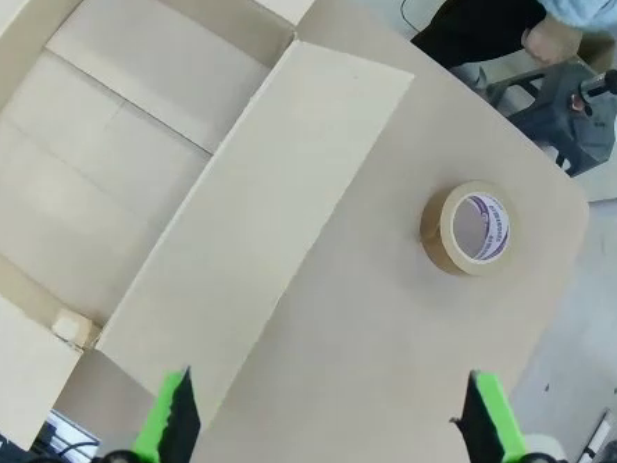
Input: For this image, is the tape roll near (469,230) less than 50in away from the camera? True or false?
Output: true
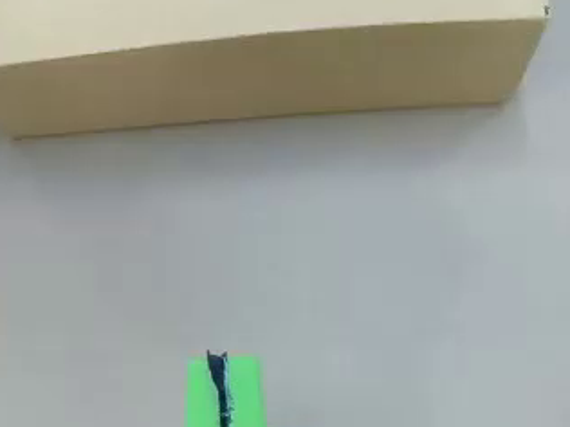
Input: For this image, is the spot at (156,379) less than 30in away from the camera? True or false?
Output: true
